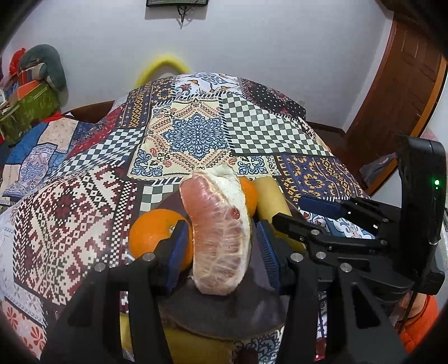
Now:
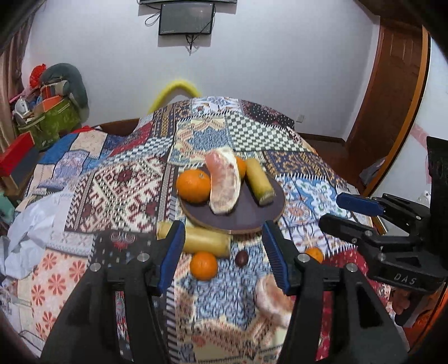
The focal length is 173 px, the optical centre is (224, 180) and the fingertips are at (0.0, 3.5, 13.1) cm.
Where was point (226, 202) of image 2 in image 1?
[224, 281]
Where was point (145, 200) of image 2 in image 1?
[88, 261]
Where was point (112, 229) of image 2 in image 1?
[54, 303]
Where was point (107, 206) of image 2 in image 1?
[45, 258]
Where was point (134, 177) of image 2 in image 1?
[74, 211]
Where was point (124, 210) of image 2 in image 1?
[63, 274]
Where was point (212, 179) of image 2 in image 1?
[194, 236]
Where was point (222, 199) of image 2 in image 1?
[217, 275]
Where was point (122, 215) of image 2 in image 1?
[61, 283]
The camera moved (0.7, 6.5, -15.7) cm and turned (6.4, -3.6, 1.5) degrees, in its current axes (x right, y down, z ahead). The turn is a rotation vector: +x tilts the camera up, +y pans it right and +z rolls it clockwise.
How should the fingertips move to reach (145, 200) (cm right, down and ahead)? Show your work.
Same point in image 1: (88, 261)
Lens distortion: too large to triangulate
Estimated depth ≈ 27.5 cm
Right of the camera ≈ -13.7 cm
Down from the camera ≈ 3.5 cm
From the fingertips = (right, down, depth) - fingertips = (-13.7, 3.5, 27.5) - (0.0, 3.5, 13.1) = (-13.7, 0.0, 14.4) cm
Between the fingers? no
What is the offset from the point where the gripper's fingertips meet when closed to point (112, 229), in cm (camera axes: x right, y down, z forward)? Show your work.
Same point in image 1: (54, 303)
Lens distortion: too large to triangulate
Estimated depth ≈ 22.4 cm
Right of the camera ≈ -17.8 cm
Down from the camera ≈ 7.8 cm
From the fingertips = (right, down, depth) - fingertips = (-17.8, 7.8, 22.4) - (0.0, 3.5, 13.1) = (-17.8, 4.3, 9.3) cm
Between the fingers? no
